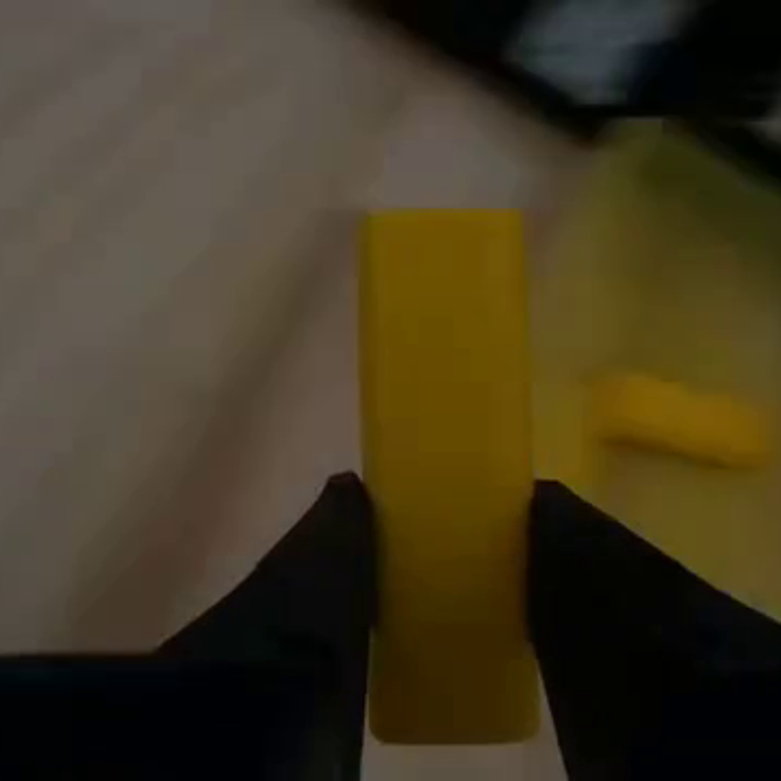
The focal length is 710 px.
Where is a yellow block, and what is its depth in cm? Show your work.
Pixel: (443, 328)
Edge pixels: (366, 479), (530, 474)
Apparent size = √((530 - 366)² + (479 - 474)²) = 164 px
Physical size ≈ 2.2 cm
Depth = focal length × physical size / apparent size = 710 × 2.2 / 164 = 9.5 cm
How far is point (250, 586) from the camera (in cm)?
7.2
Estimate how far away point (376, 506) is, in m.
0.095
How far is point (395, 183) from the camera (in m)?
0.285
